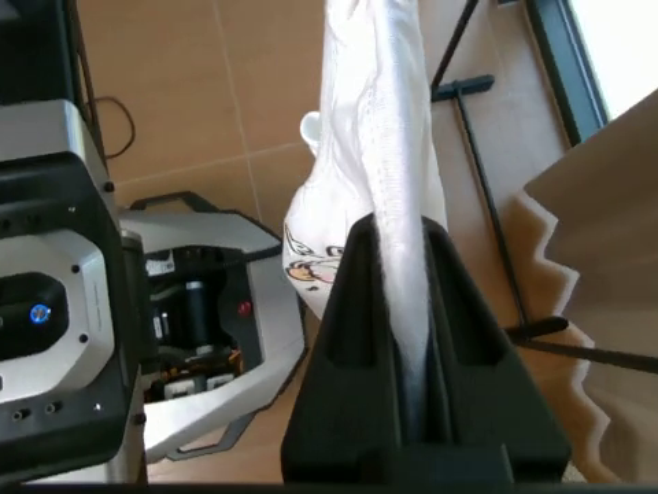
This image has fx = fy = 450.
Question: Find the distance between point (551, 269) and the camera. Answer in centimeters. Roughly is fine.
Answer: 126

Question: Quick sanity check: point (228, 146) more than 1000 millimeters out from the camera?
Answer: yes

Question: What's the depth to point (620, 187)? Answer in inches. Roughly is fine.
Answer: 36

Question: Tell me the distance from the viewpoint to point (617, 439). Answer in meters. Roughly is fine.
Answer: 1.07

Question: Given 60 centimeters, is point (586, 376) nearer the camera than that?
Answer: no

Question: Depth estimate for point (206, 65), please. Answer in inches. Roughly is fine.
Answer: 54

